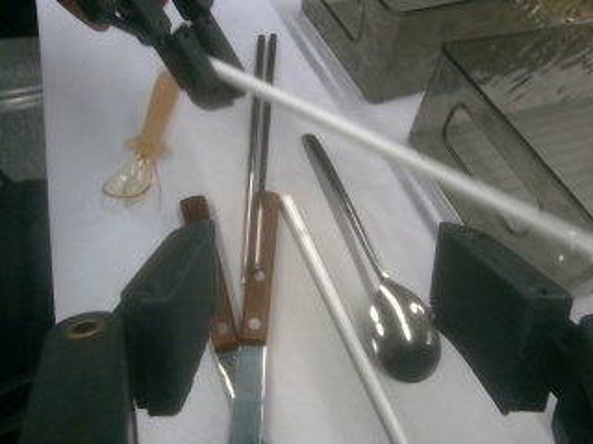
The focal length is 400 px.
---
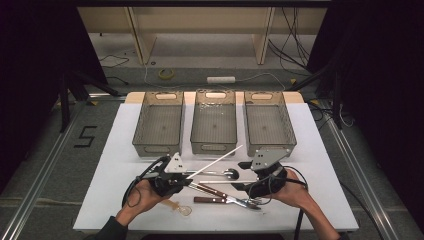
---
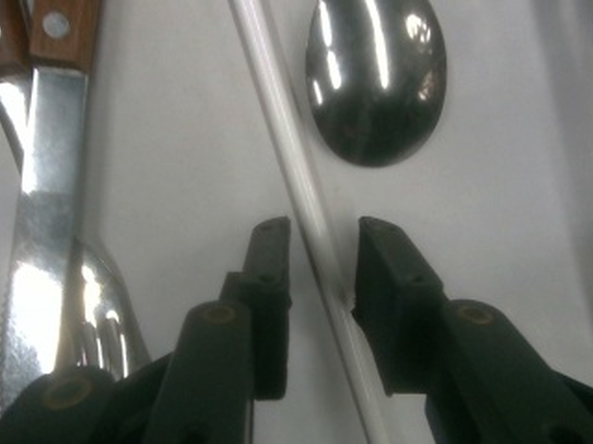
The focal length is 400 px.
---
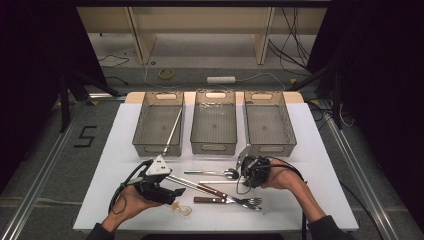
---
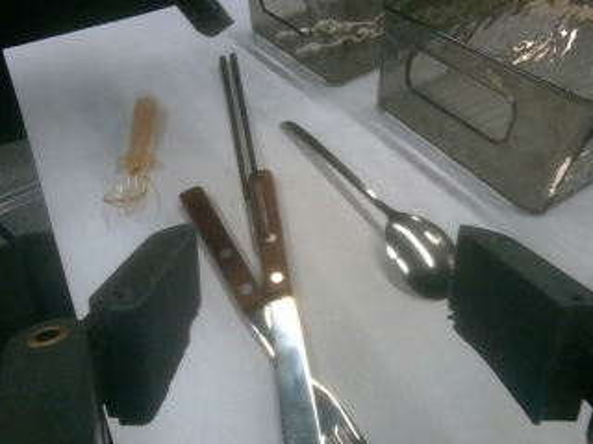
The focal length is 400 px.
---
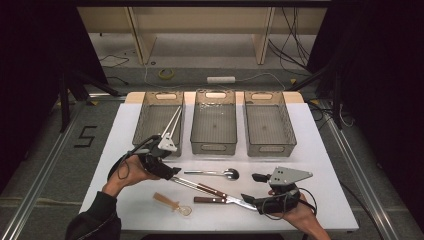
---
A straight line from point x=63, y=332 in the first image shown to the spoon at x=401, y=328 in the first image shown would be 178 mm long.
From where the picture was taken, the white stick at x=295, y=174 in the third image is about 112 mm away.
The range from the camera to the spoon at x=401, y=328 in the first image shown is 211 mm.
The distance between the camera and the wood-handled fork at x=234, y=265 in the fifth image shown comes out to 215 mm.
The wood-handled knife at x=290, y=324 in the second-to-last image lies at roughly 195 mm from the camera.
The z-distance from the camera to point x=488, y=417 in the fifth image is 169 mm.
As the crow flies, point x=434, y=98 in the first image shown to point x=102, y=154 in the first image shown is 225 mm.
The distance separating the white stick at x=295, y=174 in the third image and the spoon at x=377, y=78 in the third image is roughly 33 mm.
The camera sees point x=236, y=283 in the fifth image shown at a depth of 207 mm.
